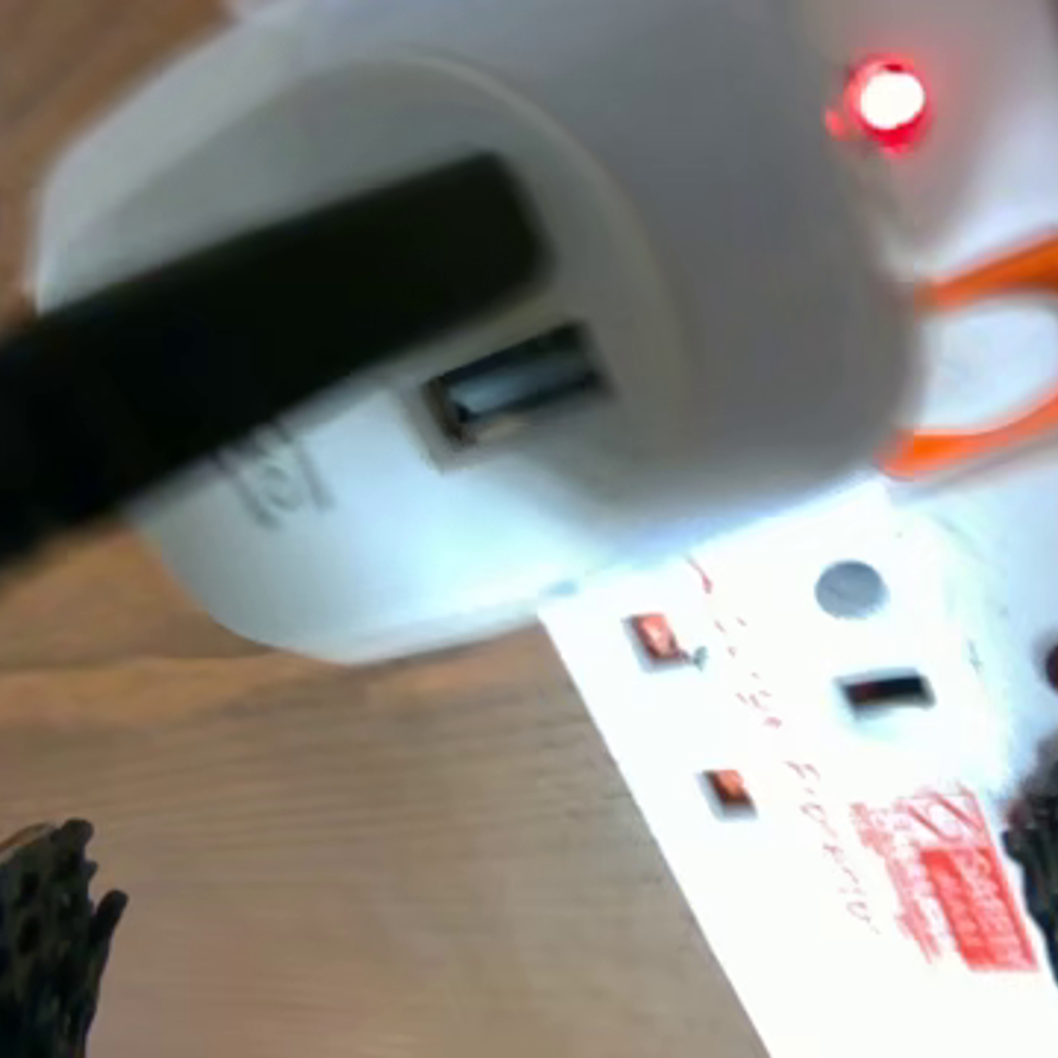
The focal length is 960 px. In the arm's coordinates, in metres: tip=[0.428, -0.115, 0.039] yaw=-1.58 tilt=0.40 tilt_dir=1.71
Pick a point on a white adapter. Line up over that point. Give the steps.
White adapter: at (671, 395)
Going straight down, the gripper lands at: (607, 725)
Gap right in the image ≈ 0.013 m
Gap up in the image ≈ 0.055 m
Image right, in the arm's axes = (cos(yaw), sin(yaw)) = (cos(-1.58), sin(-1.58)) = (-0.009, -1.000)
Image up, in the arm's axes = (-sin(yaw), cos(yaw)) = (1.000, -0.009)
Move = gap right * image right + gap up * image up = 0.013 * (-0.009, -1.000) + 0.055 * (1.000, -0.009) = (0.055, -0.013) m
New position = tip + move = (0.428, -0.115) + (0.055, -0.013) = (0.483, -0.128) m
Distance to move = sqrt(0.055^2 + (-0.013)^2) = 0.057 m
Already lined up (within 0.02 m)? 0.057 >= 0.02, so no
